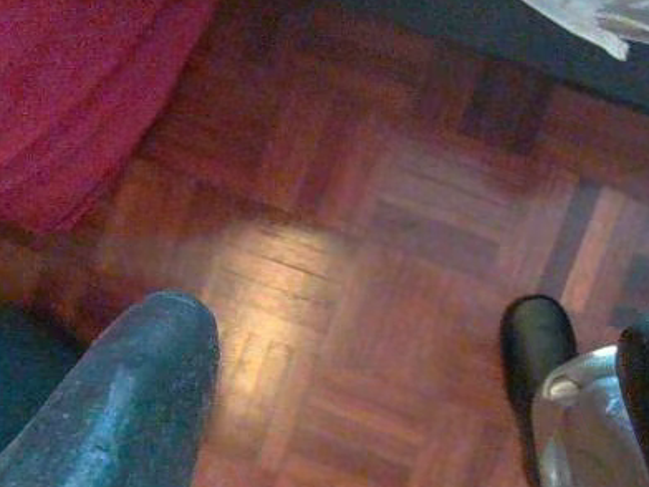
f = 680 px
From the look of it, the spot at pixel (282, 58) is 66.6cm from the camera.
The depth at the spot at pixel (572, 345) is 59.3cm.
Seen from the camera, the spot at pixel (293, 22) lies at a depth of 66.3cm.
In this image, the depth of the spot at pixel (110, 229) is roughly 69.4cm.
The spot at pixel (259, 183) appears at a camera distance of 67.3cm.
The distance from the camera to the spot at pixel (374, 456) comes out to 65.5cm.
